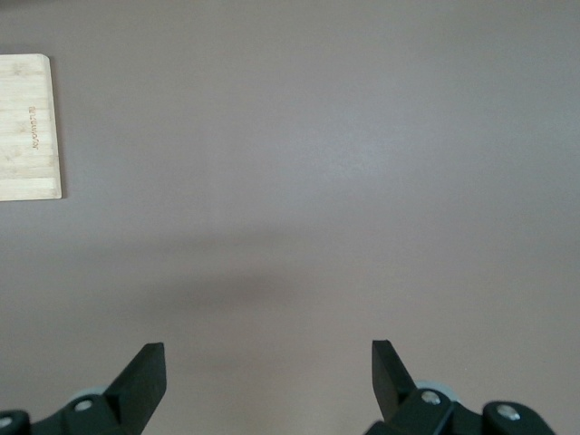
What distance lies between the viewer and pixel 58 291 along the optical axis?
2.057 feet

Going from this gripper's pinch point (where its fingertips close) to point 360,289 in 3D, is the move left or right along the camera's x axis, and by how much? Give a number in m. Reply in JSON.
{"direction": "right", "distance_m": 0.131}

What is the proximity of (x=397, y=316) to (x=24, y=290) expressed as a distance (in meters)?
0.674

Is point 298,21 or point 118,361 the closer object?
point 298,21

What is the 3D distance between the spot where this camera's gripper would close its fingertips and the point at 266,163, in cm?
46.6

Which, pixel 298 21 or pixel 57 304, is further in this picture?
pixel 57 304

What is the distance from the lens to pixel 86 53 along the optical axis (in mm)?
588

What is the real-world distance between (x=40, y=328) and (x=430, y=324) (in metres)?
0.707

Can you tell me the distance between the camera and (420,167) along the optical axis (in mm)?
600

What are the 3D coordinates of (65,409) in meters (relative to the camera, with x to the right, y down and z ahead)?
(-0.068, 0.057, 0.104)

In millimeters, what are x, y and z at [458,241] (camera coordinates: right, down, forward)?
(290, 39, 611)

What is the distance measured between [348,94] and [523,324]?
51.3cm

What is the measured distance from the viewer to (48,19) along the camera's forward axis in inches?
23.00

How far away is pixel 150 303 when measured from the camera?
62.7cm

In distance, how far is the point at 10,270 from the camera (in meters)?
0.624

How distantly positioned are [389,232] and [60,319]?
61.3 centimetres

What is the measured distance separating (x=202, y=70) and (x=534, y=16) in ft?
1.832

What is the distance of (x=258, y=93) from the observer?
23.30 inches

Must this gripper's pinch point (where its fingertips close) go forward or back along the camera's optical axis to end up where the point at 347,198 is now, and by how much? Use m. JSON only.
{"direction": "forward", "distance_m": 0.443}

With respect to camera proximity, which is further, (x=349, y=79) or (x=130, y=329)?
(x=130, y=329)

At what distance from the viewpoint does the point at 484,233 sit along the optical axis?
60.9cm

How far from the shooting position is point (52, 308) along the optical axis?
630 mm

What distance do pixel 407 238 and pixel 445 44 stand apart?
33.2 cm

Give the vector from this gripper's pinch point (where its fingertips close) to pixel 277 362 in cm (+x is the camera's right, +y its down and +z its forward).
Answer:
(-1.6, 20.0, 47.1)

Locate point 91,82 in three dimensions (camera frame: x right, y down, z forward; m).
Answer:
(-0.343, -0.234, 0.592)
